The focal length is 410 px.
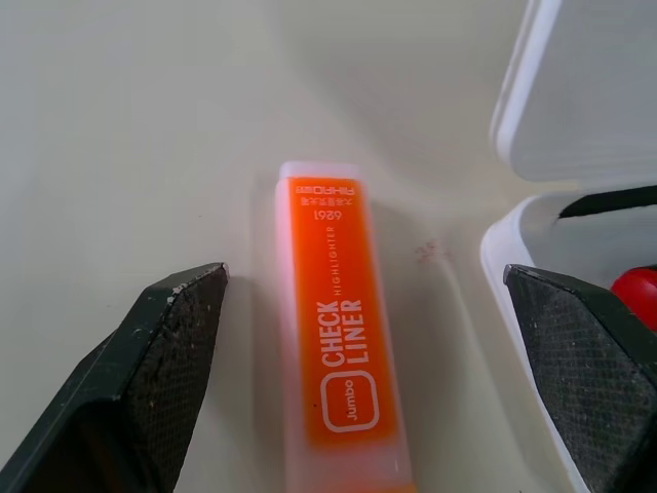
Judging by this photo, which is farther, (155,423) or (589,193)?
(589,193)

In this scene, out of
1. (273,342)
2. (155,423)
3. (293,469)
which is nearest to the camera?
(155,423)

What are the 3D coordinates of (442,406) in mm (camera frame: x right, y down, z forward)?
(30, 41, 105)

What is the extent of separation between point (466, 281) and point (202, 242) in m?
0.08

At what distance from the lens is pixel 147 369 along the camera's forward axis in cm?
6.1

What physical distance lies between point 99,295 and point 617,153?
15.1 cm

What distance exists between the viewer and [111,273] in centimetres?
10.4

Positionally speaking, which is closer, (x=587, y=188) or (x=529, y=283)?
(x=529, y=283)

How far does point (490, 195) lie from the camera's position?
0.14 metres

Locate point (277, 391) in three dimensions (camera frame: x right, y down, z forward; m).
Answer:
(-0.013, 0.036, 0.100)

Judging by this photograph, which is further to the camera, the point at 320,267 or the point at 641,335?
the point at 320,267

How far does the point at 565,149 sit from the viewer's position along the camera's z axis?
0.373ft

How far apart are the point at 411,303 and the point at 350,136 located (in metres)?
0.06

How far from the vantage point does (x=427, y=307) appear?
0.382ft

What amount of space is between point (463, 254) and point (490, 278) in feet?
0.04

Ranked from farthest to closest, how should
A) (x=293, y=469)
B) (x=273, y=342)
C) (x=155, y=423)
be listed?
(x=273, y=342) → (x=293, y=469) → (x=155, y=423)

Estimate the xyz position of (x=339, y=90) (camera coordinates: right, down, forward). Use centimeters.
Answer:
(0.4, -5.8, 14.9)

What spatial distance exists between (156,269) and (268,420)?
48 millimetres

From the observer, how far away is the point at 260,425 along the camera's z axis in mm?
96

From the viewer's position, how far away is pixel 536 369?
3.44 inches

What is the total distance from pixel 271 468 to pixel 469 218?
9.3 centimetres

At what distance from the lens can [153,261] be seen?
0.351ft

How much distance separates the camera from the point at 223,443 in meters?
0.09
